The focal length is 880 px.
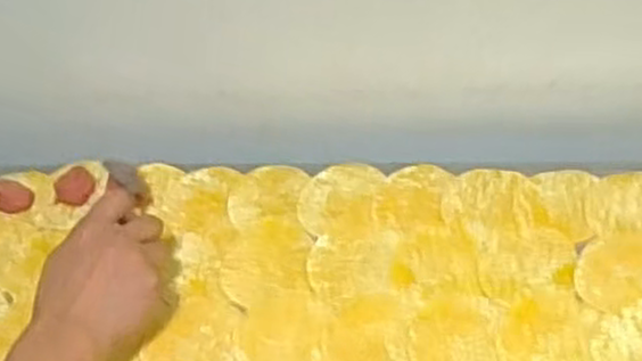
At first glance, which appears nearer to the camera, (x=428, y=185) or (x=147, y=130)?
(x=428, y=185)

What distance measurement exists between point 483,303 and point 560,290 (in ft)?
0.201

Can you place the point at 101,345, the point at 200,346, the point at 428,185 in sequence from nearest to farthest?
the point at 101,345 < the point at 200,346 < the point at 428,185

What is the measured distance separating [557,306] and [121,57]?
463 millimetres

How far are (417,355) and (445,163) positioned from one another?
21.6 centimetres

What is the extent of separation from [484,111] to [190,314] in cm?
31.2

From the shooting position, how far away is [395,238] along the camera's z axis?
0.729m

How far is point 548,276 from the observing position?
67.7 centimetres

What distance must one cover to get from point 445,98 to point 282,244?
0.197 meters

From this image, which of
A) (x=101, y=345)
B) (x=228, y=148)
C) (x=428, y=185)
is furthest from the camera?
(x=228, y=148)

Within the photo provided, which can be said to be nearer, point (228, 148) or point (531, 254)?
point (531, 254)

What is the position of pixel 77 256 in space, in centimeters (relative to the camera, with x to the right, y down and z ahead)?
(-16.6, 5.4, 62.6)

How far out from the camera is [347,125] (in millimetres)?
811

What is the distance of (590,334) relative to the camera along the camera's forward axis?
0.634 m

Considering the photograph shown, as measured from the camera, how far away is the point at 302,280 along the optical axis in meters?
0.718

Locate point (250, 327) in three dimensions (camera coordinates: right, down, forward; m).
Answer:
(-0.054, 0.115, 0.692)

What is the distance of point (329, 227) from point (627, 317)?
0.842 feet

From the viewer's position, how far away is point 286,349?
675 mm

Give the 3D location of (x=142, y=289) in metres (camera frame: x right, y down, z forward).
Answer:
(-0.123, 0.076, 0.623)

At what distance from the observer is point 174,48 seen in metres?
0.831

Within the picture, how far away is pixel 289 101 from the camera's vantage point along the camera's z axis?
2.673ft

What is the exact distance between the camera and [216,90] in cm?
83.2

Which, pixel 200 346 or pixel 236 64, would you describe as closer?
pixel 200 346
